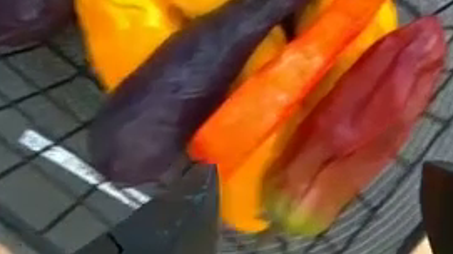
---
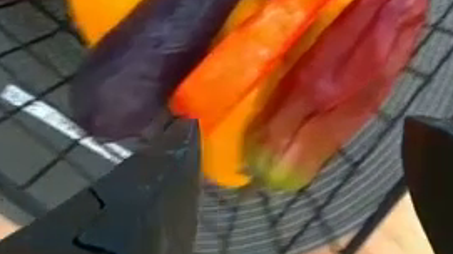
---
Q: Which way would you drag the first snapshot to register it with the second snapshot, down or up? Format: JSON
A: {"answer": "up"}
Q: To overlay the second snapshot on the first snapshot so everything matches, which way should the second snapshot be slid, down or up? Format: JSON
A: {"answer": "down"}
